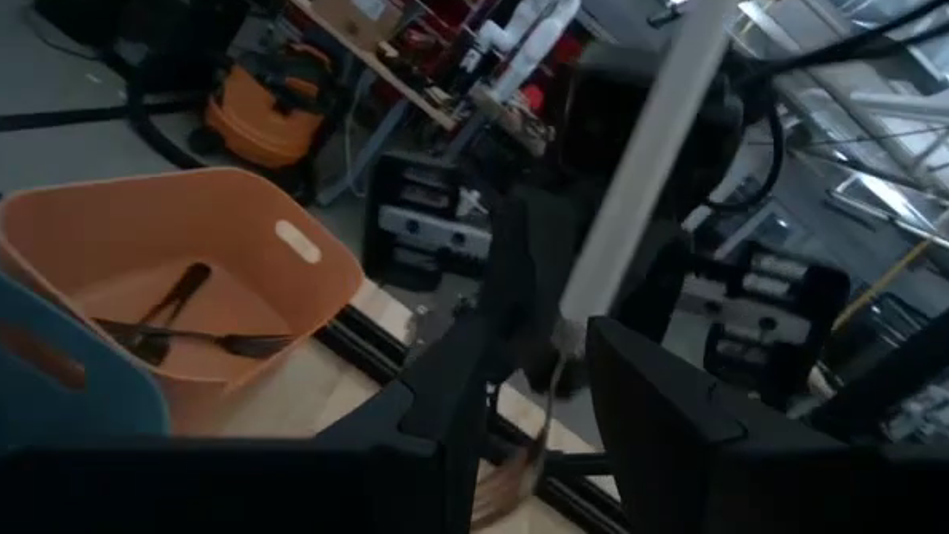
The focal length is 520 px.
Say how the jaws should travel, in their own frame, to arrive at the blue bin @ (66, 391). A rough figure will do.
26 centimeters left, then 12 centimeters down, then 16 centimeters forward.
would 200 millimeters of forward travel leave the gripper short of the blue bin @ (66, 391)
No.
